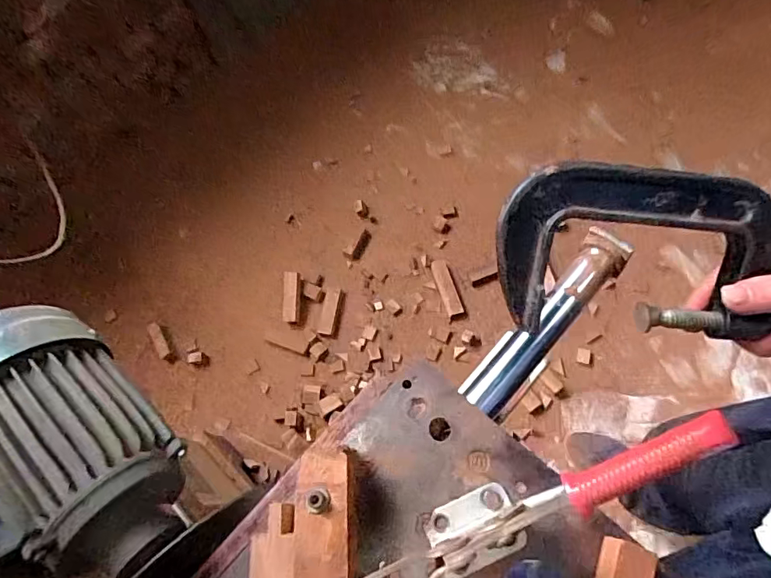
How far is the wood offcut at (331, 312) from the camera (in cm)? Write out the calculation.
Opposite edges: (336, 288), (324, 336)
Actual size ≈ 13.7 cm
Size in pixels = √((336 - 324)² + (336 - 288)²) = 49 px
Focal length ≈ 500 px
Distance = focal length · actual size / size in pixels = 500 · 13.7 / 49 = 139.8 cm
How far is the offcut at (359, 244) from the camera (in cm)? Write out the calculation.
Opposite edges: (368, 230), (352, 260)
Actual size ≈ 9.9 cm
Size in pixels = √((368 - 352)² + (260 - 230)²) = 34 px
Distance = focal length · actual size / size in pixels = 500 · 9.9 / 34 = 145.6 cm
